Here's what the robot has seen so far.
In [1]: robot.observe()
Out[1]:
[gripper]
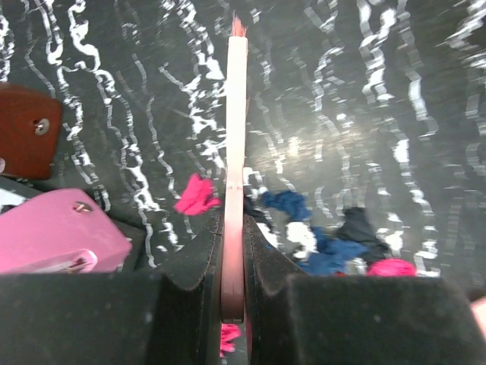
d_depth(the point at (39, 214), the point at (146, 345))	24.6 cm
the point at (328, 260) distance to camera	34.3 cm
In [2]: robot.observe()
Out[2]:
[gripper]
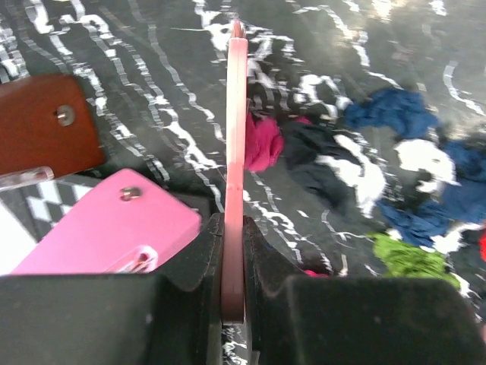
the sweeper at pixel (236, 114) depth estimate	14.7 cm
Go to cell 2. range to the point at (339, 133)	24.0 cm
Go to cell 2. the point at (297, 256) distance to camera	30.9 cm
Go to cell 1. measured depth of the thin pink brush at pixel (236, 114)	14.8 cm
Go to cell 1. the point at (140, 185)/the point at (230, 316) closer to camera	the point at (230, 316)
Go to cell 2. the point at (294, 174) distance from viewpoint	26.9 cm
